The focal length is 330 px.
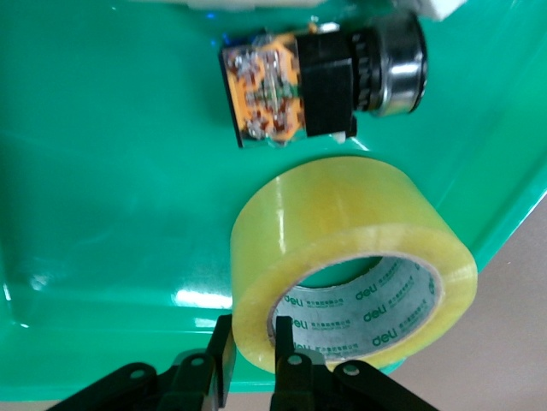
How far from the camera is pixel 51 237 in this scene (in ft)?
0.52

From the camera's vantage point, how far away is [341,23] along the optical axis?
12.1 cm

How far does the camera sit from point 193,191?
0.506 feet

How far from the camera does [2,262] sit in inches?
6.20

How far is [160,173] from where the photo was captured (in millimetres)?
147

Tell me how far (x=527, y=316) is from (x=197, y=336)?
0.846 ft

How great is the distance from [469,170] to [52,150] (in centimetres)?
19.3

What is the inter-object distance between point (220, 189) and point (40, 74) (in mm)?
80

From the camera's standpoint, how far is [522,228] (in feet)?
0.67

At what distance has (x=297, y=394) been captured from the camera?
92mm

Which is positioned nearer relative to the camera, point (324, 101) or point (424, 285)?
point (324, 101)

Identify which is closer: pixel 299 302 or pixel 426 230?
pixel 426 230

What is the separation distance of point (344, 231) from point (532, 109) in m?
0.11

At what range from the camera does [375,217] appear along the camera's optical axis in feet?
0.39

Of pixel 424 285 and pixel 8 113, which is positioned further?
pixel 424 285

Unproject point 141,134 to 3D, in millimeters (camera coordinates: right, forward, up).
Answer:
(-55, 135, 30)

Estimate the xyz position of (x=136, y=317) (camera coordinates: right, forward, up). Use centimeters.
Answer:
(-8.4, 19.7, -6.4)

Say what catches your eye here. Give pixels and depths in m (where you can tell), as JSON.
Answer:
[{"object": "green tray", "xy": [102, 171], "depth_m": 0.143}, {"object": "tape", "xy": [345, 266]}]
